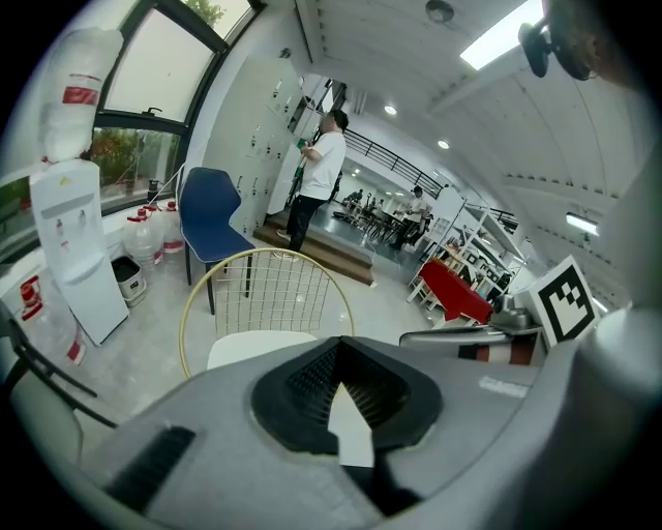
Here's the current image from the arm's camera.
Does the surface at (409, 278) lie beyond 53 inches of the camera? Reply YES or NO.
YES
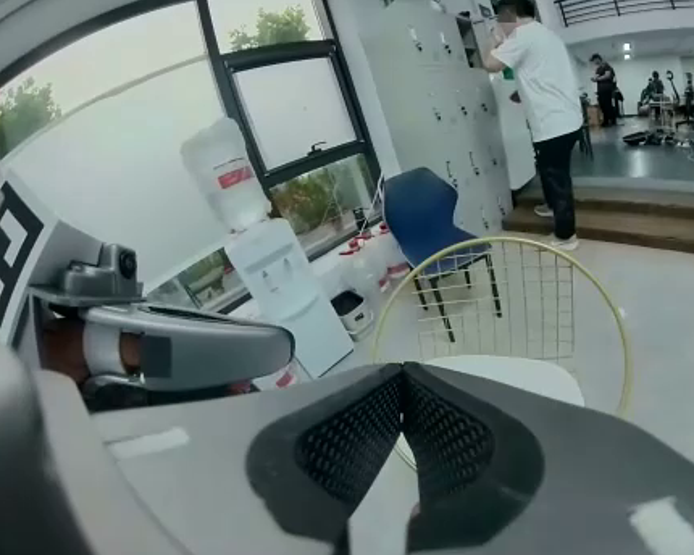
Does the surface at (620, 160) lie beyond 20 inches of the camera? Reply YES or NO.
YES
